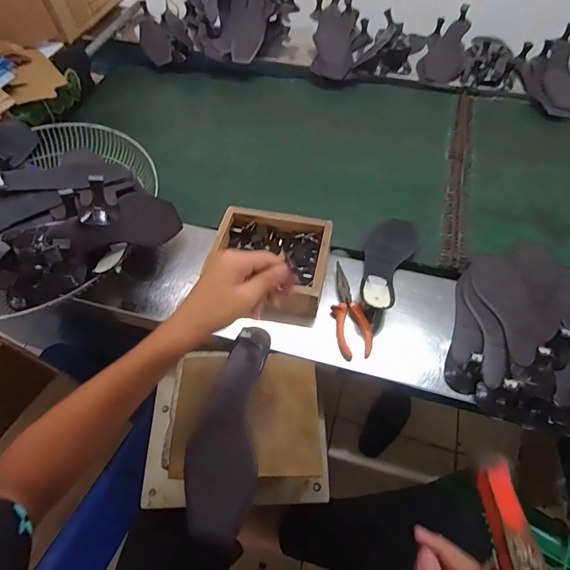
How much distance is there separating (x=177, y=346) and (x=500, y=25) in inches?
77.74

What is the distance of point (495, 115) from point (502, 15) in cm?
108.0

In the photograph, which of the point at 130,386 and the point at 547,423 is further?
the point at 547,423

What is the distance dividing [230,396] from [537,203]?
2.326 ft

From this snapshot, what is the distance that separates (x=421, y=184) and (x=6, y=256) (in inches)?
27.66

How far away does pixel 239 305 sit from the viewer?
0.386 meters

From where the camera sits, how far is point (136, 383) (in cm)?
38.3

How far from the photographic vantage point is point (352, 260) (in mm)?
643

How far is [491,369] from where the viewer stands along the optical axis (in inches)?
20.71

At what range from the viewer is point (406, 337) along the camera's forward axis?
57.8cm

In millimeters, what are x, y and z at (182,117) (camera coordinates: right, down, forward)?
(-268, -437, 988)

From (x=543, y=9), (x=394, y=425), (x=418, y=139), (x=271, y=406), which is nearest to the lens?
(x=271, y=406)

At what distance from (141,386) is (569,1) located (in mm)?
2162

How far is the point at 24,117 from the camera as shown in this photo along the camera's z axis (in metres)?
0.860

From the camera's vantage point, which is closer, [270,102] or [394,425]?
[270,102]

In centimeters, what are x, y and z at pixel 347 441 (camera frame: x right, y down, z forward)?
(20.5, 51.6, 125.0)

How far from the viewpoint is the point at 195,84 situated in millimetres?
1038

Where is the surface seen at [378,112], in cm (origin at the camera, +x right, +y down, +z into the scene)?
(19.8, -36.3, 79.9)

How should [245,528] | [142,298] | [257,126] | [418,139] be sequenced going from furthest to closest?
1. [245,528]
2. [257,126]
3. [418,139]
4. [142,298]

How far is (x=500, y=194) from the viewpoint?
2.574 ft

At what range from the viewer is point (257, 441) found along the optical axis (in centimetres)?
46.6

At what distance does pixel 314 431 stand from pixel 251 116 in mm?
800
